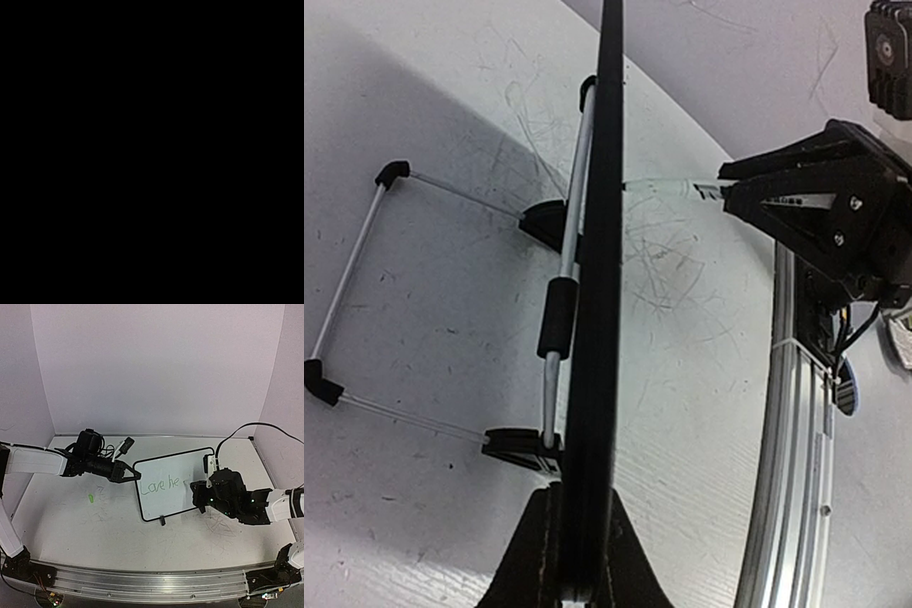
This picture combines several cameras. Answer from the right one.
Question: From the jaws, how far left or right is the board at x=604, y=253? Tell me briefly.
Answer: 3 mm to the right, roughly.

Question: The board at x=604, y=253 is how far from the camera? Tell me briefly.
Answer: Close to 73 mm.

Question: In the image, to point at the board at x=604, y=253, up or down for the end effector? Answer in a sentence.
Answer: Nudge it up.

